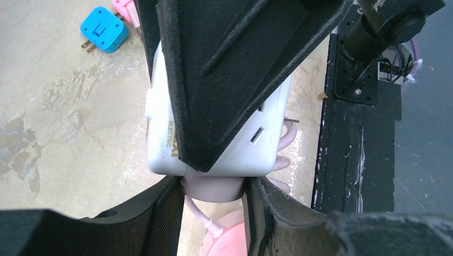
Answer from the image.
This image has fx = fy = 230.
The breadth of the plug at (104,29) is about 70 millimeters.
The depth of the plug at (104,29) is 359 millimeters.
